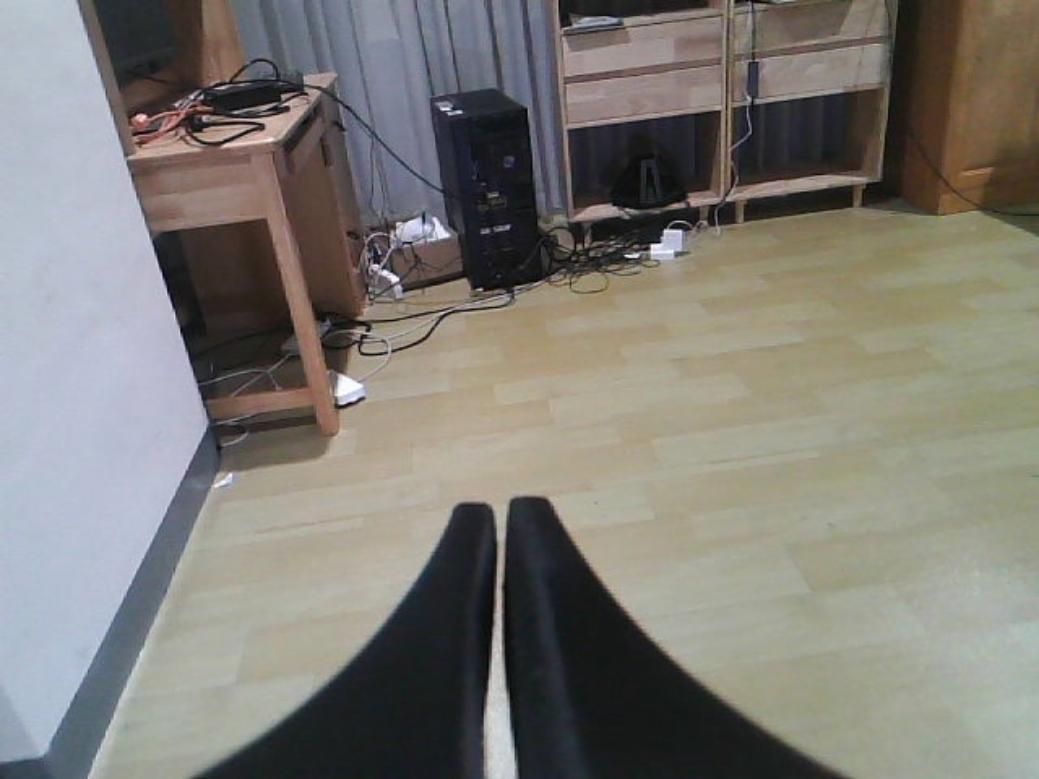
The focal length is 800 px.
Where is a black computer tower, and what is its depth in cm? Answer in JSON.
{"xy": [481, 129], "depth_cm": 254.5}
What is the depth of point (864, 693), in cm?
117.3
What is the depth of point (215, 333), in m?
2.703
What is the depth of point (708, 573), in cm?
142.9
